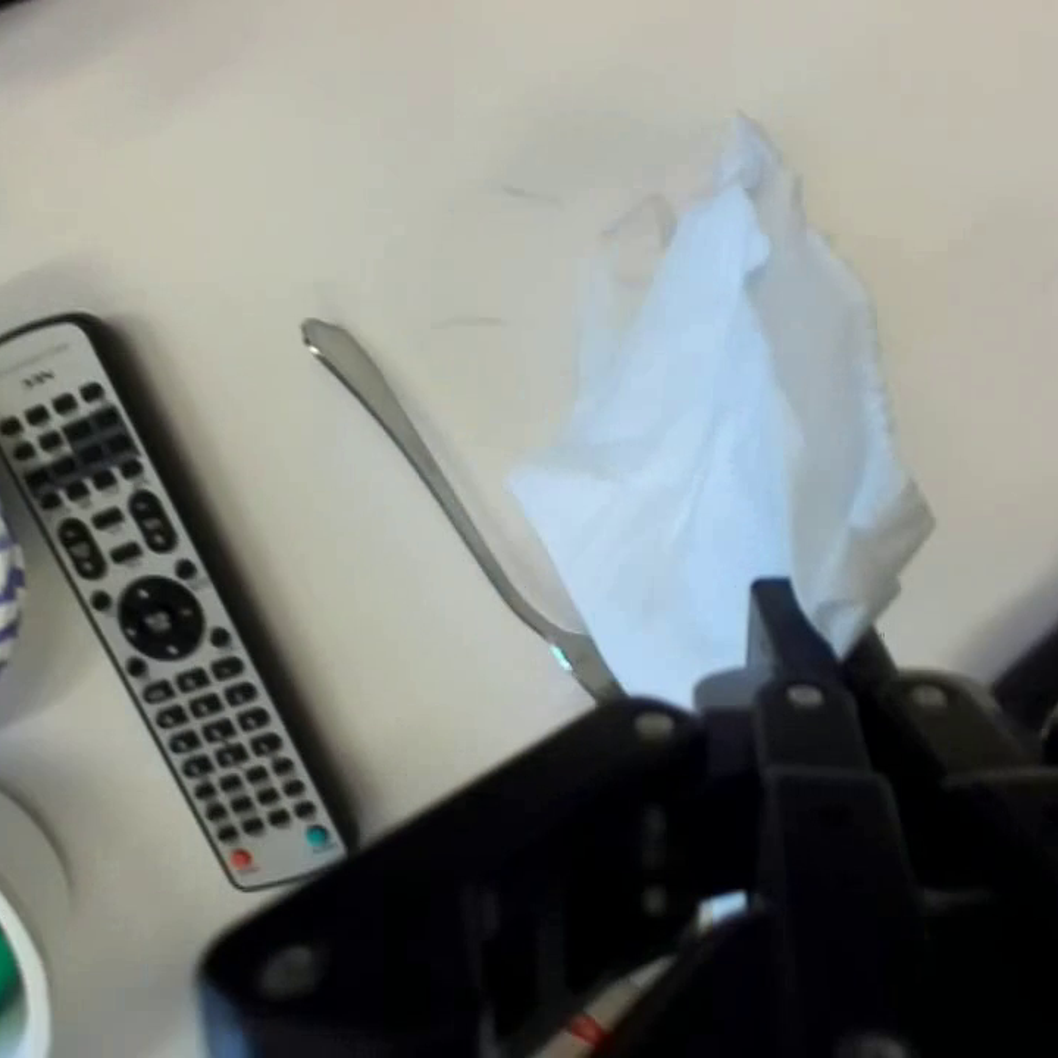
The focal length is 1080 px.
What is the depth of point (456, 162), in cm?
32.1
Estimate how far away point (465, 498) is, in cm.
35.2
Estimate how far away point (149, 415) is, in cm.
35.6
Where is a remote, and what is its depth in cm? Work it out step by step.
Position in the image: (49, 379)
Endpoints: (99, 636), (226, 568)
Size in pixels = √((226 − 99)² + (636 − 568)²) = 144 px
Real size ≈ 4.8 cm
Depth = focal length × real size ÷ size in pixels = 1080 × 4.8 ÷ 144 = 36.0 cm
